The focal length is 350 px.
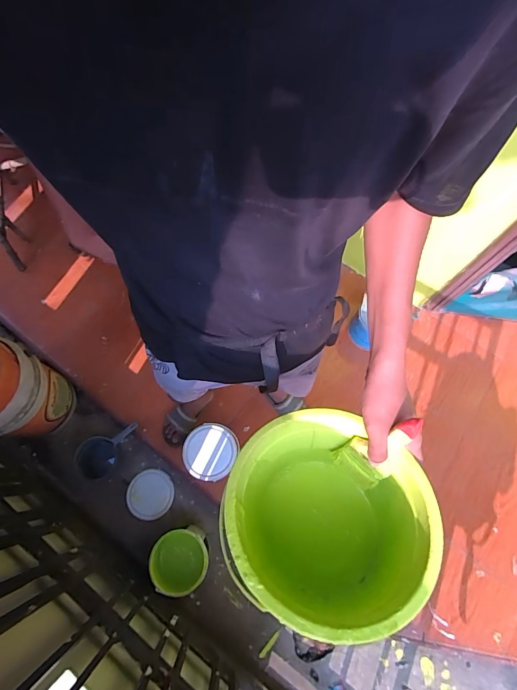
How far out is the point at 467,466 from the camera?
1.48 m

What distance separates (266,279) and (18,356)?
42.71 inches

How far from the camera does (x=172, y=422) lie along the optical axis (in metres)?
1.41

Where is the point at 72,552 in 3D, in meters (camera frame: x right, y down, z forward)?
(-0.540, 0.602, 1.026)

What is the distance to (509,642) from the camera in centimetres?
124.2

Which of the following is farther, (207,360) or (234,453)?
(234,453)

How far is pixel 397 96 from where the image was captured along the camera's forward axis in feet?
0.64

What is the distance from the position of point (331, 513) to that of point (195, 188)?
1.788 ft

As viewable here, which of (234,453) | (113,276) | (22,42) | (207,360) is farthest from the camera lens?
(113,276)

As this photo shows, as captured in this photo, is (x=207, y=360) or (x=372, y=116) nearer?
(x=372, y=116)

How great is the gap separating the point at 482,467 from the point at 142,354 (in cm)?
150.9

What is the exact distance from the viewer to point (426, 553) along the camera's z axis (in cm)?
36.3

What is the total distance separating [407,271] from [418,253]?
0.094 ft

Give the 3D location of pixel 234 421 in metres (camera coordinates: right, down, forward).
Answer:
(-0.101, 0.316, 1.451)

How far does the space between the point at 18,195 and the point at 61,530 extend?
1629 mm

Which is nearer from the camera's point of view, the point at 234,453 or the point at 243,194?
the point at 243,194

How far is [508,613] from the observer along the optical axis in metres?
1.28

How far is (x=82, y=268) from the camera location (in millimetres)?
1695

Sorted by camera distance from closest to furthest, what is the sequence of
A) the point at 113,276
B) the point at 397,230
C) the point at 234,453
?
the point at 397,230, the point at 234,453, the point at 113,276

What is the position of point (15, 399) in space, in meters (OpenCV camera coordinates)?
(-0.742, 0.164, 1.063)

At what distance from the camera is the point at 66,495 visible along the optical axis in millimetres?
1307

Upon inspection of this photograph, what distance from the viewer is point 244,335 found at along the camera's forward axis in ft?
1.51

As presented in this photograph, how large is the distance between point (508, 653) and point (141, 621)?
48.82 inches
